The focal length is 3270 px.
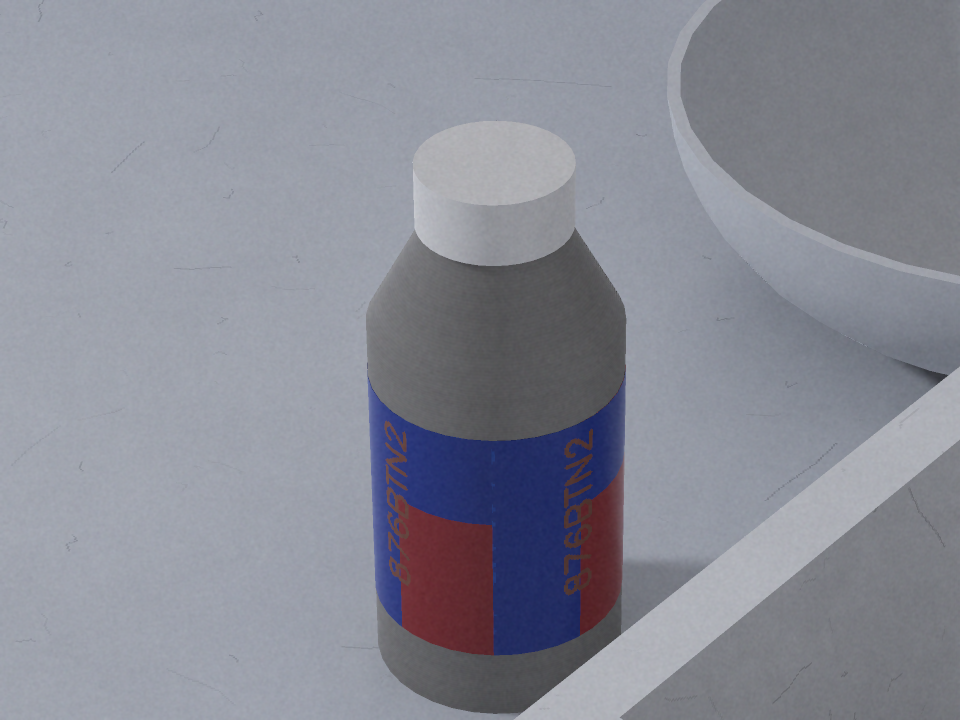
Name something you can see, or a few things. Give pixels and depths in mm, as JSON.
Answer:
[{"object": "bottle", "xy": [496, 427], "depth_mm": 605}]

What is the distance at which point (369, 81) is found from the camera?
0.85 meters

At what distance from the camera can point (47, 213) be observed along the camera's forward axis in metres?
0.80

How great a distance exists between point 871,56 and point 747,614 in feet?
1.15

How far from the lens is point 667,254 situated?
2.561 feet

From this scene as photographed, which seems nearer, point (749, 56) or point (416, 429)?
point (416, 429)

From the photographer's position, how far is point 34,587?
679 mm

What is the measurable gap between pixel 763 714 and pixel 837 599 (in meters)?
0.02

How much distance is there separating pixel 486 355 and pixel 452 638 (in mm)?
66

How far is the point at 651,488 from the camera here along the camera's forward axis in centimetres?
70.4

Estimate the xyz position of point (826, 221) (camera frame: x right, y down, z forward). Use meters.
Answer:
(0.083, -0.033, 0.780)

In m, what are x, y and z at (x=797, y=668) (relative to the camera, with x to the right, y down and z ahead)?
(0.048, 0.047, 0.500)

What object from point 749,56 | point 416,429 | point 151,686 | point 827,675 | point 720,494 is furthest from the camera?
point 749,56

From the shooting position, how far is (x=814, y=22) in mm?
801

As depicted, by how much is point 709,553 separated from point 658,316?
8.9 centimetres

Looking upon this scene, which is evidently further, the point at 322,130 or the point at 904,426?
the point at 322,130

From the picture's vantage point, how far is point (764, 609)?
48.4 centimetres

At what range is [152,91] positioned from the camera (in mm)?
848
